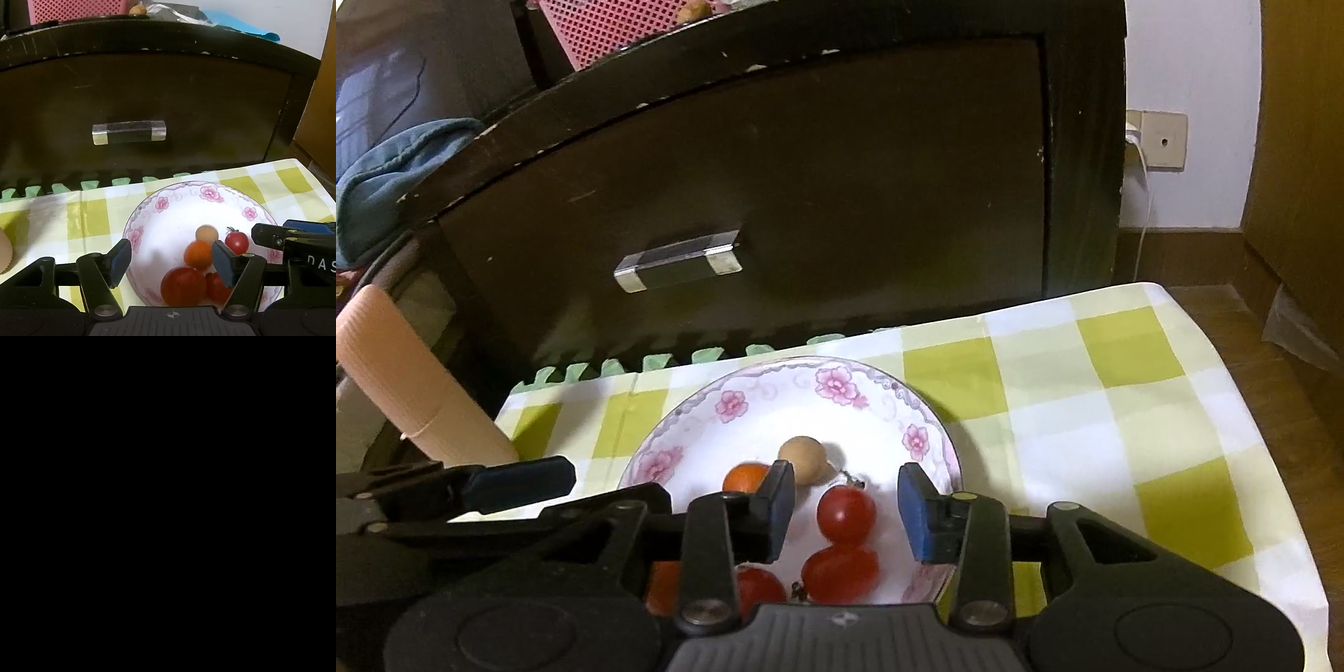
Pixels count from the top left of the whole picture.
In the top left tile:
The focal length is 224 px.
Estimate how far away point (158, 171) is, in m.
0.32
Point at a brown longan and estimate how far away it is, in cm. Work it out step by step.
Pixel: (206, 233)
Opposite edges: (196, 230), (218, 237)
Size in the image = sqrt((218 - 196)**2 + (237 - 230)**2) = 23 px
Actual size ~ 2.6 cm
Depth = focal length * actual size / size in the image = 224 * 2.6 / 23 = 25.3 cm
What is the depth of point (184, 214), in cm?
27.1
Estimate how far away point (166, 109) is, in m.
0.26
